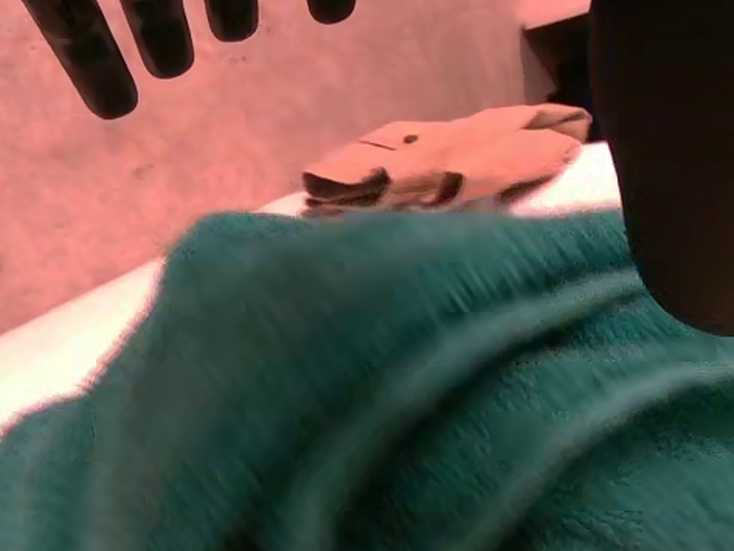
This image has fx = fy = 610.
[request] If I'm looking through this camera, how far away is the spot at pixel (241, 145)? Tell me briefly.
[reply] 86.7 centimetres from the camera.
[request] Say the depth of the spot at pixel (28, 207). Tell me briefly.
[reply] Roughly 64.0 centimetres.
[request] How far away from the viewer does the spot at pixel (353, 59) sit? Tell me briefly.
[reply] 106.0 centimetres.
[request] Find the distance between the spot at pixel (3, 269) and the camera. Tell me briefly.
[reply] 62.0 centimetres, roughly.
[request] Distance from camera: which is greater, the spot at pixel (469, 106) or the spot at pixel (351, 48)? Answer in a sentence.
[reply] It would be the spot at pixel (469, 106).
